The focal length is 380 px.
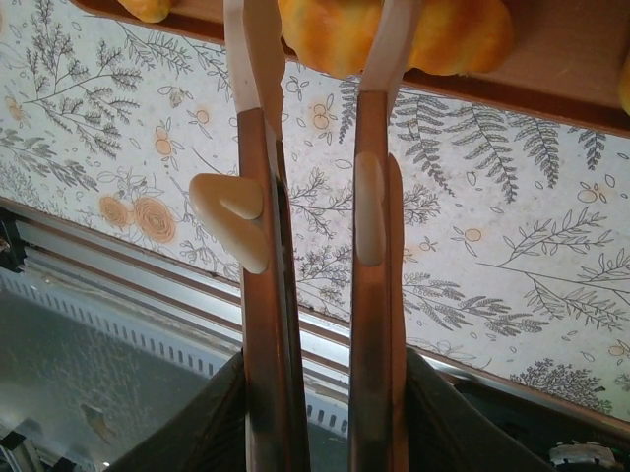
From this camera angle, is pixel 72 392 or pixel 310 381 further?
pixel 72 392

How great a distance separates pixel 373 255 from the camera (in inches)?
3.24

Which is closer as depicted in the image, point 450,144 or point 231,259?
point 450,144

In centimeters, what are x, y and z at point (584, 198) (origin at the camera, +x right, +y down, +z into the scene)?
(13.0, -2.0, 18.4)

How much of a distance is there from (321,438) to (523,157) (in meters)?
0.295

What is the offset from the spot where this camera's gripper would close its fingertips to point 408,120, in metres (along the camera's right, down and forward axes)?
(0.045, -0.093, 0.099)

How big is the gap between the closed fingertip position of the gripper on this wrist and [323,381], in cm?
23.3

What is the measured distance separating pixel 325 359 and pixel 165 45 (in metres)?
0.242

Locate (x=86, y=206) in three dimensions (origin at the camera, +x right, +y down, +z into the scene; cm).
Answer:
(-19.2, -2.8, 31.8)

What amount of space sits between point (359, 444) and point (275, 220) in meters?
0.050

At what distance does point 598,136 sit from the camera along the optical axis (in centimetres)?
16.9

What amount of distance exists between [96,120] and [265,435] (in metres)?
0.271

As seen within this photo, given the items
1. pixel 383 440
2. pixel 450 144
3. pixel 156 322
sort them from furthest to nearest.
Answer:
pixel 156 322 > pixel 450 144 > pixel 383 440

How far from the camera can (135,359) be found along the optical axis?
397mm

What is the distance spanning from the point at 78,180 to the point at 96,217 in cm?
3.3

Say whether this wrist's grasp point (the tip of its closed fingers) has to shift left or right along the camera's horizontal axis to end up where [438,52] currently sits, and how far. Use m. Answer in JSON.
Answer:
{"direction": "right", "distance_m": 0.047}

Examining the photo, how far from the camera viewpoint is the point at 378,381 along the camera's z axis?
0.077 meters

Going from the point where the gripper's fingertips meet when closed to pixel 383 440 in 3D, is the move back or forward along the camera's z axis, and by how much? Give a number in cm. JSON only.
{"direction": "back", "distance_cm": 2.0}

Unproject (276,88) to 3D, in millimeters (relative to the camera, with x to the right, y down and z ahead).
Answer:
(-10, -38, 96)

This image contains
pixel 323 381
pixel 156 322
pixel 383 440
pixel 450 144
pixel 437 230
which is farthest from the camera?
pixel 156 322

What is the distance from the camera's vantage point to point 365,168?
0.275ft

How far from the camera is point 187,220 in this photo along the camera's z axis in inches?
11.19

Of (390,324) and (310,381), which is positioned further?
(310,381)

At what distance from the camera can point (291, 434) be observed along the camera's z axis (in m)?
0.075

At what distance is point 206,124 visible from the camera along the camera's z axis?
0.781ft

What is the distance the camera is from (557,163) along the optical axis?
180 millimetres

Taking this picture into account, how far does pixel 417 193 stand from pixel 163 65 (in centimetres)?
16.8
